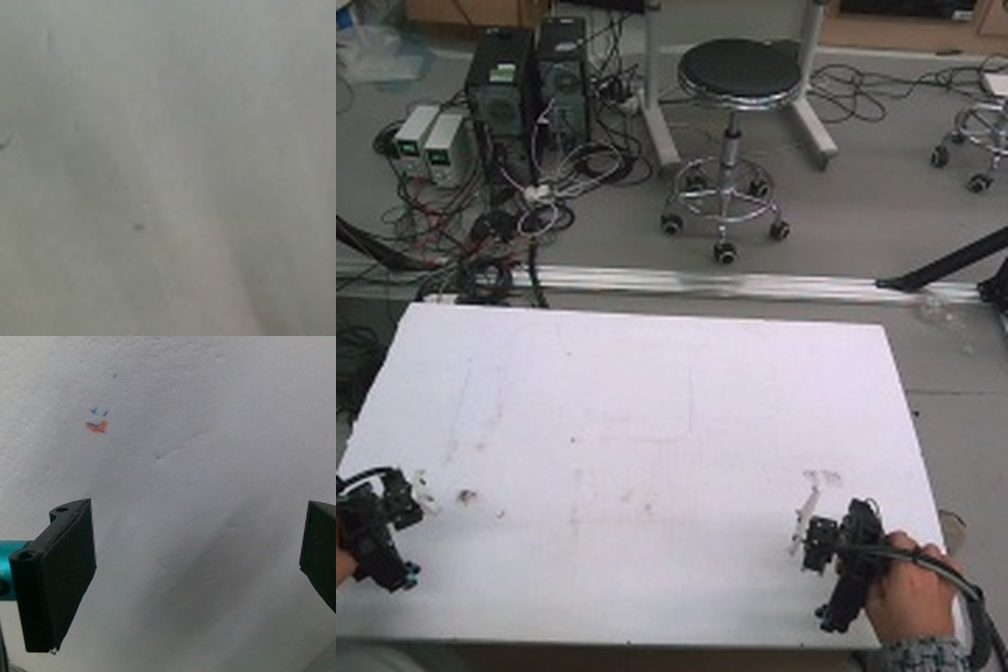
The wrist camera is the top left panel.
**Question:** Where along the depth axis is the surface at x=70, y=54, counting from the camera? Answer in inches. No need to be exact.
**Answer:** About 5 in.

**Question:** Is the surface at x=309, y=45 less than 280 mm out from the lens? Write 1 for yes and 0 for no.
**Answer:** 1

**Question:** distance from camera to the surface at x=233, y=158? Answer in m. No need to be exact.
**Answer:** Maybe 0.12 m.

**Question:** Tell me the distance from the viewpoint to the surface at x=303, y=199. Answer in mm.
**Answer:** Roughly 124 mm.

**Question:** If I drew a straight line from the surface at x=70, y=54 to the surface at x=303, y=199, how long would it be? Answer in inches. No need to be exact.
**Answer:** Just about 2 in.

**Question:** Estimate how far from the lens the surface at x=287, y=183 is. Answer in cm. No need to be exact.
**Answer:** Estimated at 12 cm.

